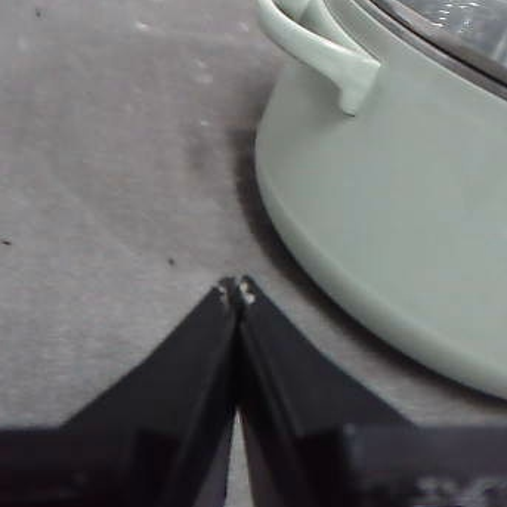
Relative to my fingertips, how far to the side is the pot near (447,237)? Report lengths in m. right: 0.080 m
